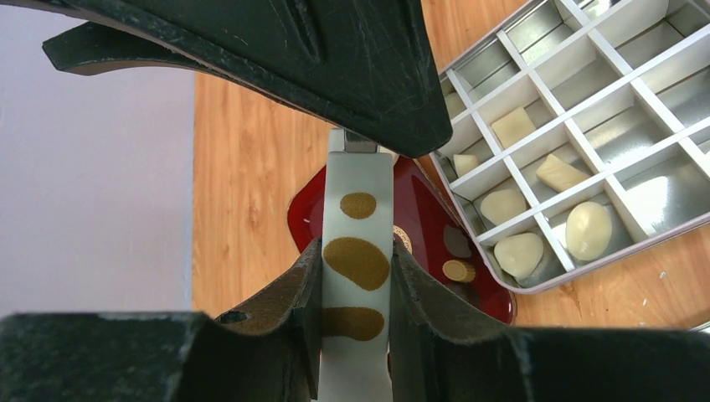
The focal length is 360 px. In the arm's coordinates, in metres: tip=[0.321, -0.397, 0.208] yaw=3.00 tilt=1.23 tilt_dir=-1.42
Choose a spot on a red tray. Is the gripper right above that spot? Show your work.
Red tray: at (422, 217)
Spot straight below the gripper: (501, 270)
Error right in the image ~ -0.067 m
Error up in the image ~ 0.051 m
Image right, in the arm's axes = (cos(yaw), sin(yaw)) = (cos(3.00), sin(3.00)) = (-0.990, 0.141)
Image up, in the arm's axes = (-sin(yaw), cos(yaw)) = (-0.141, -0.990)
Move = error right * image right + error up * image up = -0.067 * (-0.990, 0.141) + 0.051 * (-0.141, -0.990) = (0.059, -0.060) m
Goal = tip + move = (0.321, -0.397) + (0.059, -0.060) = (0.380, -0.457) m
Distance to move = sqrt(0.059**2 + (-0.060)**2) = 0.084 m
Lined up (within 0.02 m)? 0.084 >= 0.02, so no
